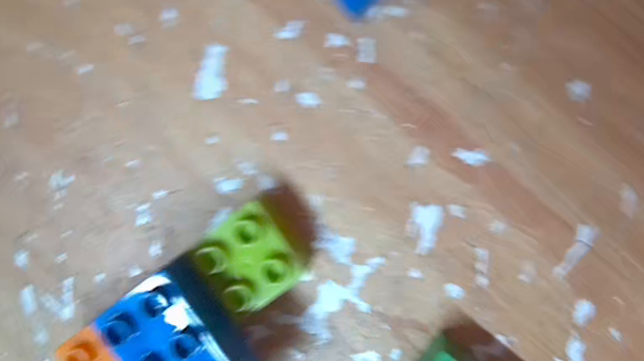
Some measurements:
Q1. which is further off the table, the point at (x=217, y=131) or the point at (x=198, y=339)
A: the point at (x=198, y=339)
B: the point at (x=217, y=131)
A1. A

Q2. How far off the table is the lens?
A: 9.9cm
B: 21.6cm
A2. B

